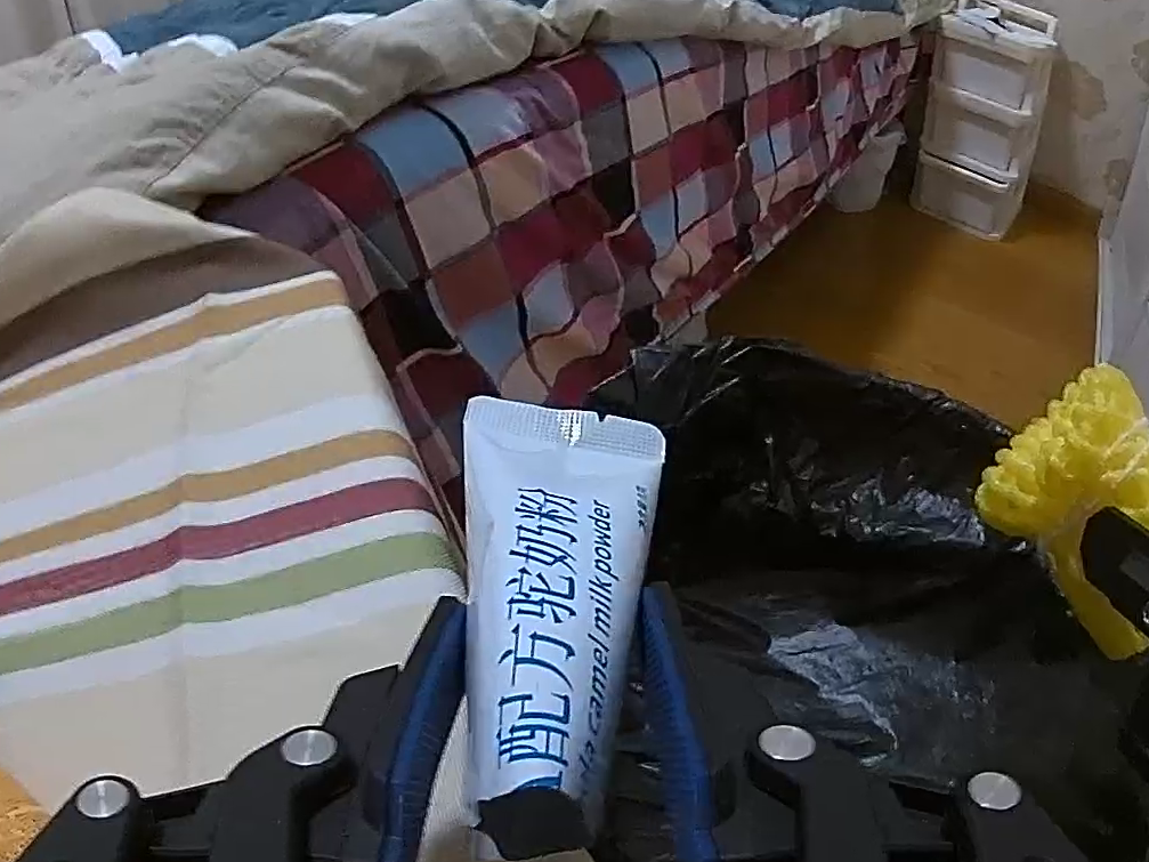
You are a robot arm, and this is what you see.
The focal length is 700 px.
If this image were shown on a transparent display and viewed from its back, is the roll to the left or right of the white camel milk powder sachet at [557, 577]?
left
Cutting the photo along a vertical line between the white camel milk powder sachet at [557, 577] and the roll, which half, right or left, would the roll end up in?
right
If the gripper is at the image centre, which way, right or left, must it move in the image to get away from the bin at [828, 497]?
left
For a grab at the centre of this view, which way should the robot correct to get the bin at [828, 497], right or left?
right
